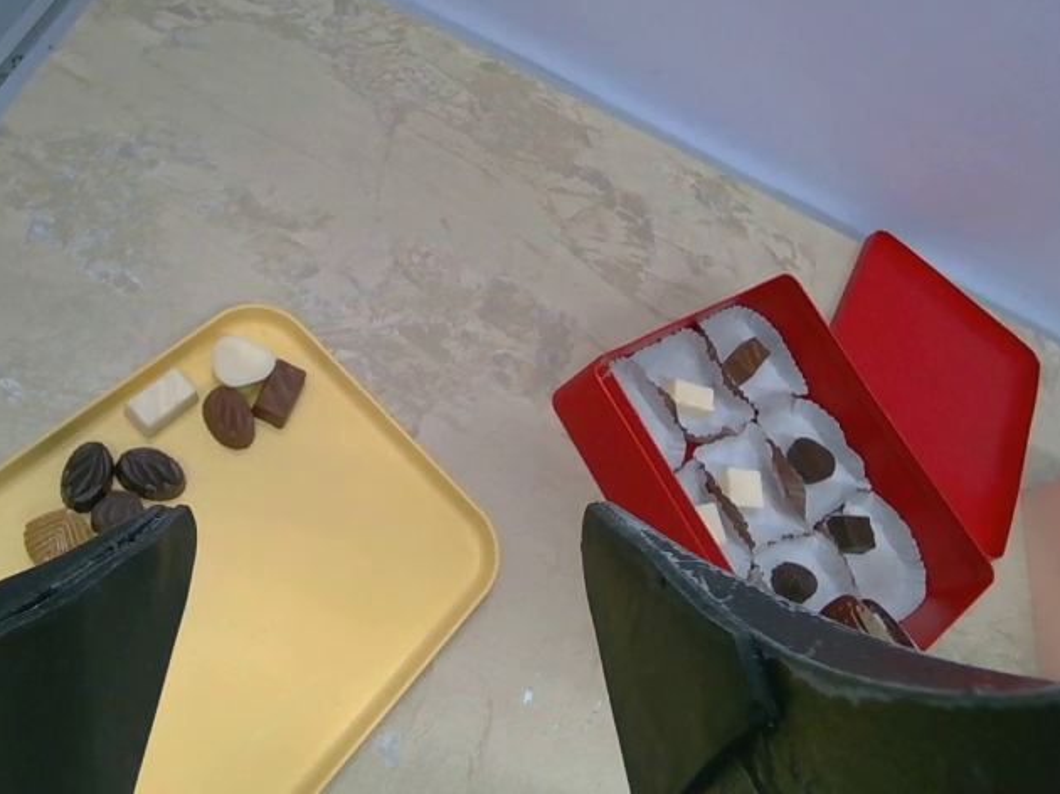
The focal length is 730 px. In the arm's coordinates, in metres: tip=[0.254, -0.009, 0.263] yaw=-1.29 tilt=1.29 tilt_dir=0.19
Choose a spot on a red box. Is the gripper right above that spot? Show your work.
Red box: pixel (591, 428)
Where the gripper would land: (250, 648)
Gap right in the picture ≈ 0.195 m
Gap up in the picture ≈ 0.137 m
Picture right, in the arm's axes = (cos(yaw), sin(yaw)) = (cos(-1.29), sin(-1.29)) = (0.277, -0.961)
Picture up, in the arm's axes = (-sin(yaw), cos(yaw)) = (0.961, 0.277)
Move = gap right × picture right + gap up × picture up = 0.195 × (0.277, -0.961) + 0.137 × (0.961, 0.277) = (0.186, -0.149) m
Goal = tip + move = (0.254, -0.009) + (0.186, -0.149) = (0.440, -0.158) m
Distance to move = √(0.186² + (-0.149)²) = 0.238 m
Lined up (within 0.02 m)? 0.238 ≥ 0.02, so no
